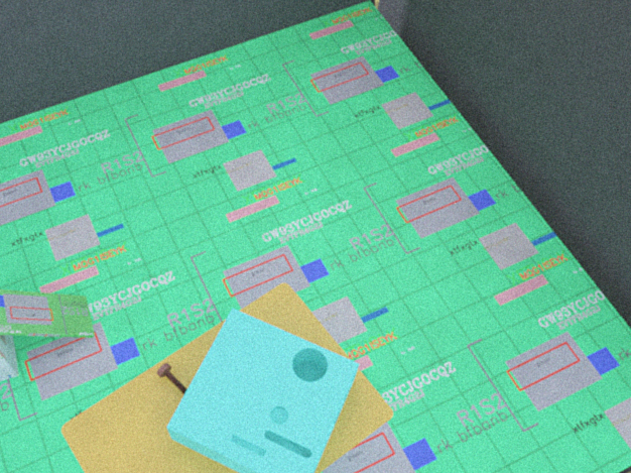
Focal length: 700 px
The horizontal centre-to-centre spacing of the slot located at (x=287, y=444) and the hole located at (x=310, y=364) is 10 cm.
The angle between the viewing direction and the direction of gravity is 31 deg.
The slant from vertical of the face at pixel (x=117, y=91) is 89 deg.
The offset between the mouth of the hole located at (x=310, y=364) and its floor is 4 cm.
